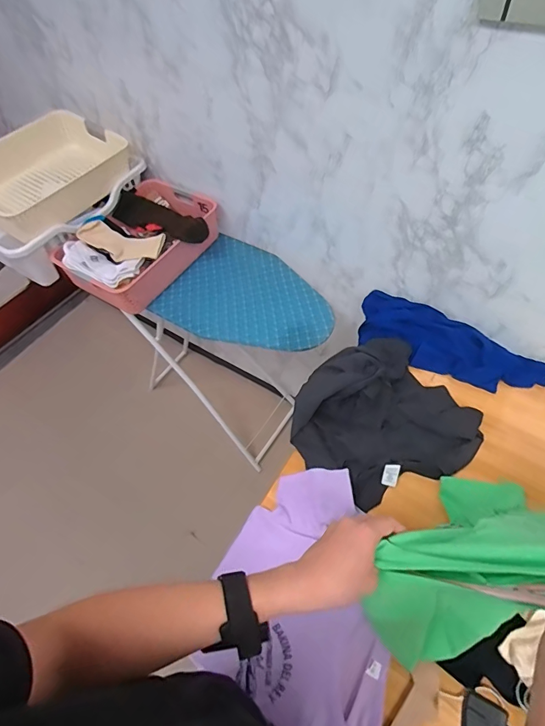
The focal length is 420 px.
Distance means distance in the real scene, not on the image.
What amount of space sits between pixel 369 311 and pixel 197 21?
647 millimetres

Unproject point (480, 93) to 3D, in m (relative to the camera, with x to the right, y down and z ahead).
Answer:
(0.288, -0.374, 0.558)

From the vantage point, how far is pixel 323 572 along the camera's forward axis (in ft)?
1.402

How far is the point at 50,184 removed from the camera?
1.011m

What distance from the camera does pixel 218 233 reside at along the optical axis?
1.078 m

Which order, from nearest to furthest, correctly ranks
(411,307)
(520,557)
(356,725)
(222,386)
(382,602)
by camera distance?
(520,557)
(382,602)
(356,725)
(411,307)
(222,386)

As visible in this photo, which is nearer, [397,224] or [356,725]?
[356,725]

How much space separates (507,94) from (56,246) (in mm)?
924

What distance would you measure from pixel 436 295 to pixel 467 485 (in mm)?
374

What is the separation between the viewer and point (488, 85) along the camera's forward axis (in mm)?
548

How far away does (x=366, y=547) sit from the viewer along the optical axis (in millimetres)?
438

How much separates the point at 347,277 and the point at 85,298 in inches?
57.82

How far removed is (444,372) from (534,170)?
407 millimetres

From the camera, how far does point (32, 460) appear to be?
1829 mm

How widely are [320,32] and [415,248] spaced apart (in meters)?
0.398

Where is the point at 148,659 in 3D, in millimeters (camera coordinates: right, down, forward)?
(-106, 251, 372)

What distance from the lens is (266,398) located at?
5.288 feet

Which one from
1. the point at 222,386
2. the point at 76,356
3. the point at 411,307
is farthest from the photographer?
the point at 76,356

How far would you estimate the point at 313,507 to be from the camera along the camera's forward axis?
2.363 feet

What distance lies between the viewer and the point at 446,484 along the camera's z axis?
2.425ft

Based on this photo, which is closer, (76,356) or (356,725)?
(356,725)

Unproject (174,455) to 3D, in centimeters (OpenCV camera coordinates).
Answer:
(-42.6, 39.9, 186.6)

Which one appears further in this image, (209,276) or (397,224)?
(209,276)
